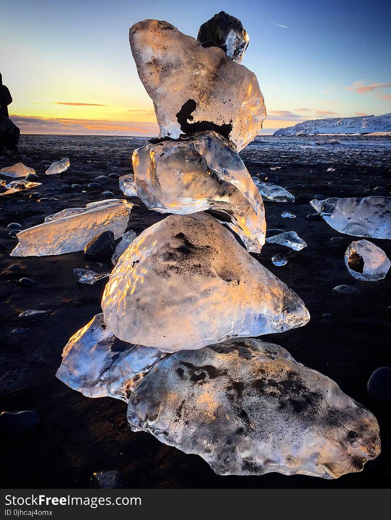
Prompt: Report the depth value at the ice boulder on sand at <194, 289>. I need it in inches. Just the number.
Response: 24

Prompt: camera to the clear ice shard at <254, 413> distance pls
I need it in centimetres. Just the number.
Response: 54

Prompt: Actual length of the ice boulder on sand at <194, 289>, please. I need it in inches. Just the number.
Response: 13

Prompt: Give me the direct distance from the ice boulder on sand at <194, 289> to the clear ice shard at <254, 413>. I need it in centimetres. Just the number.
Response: 21

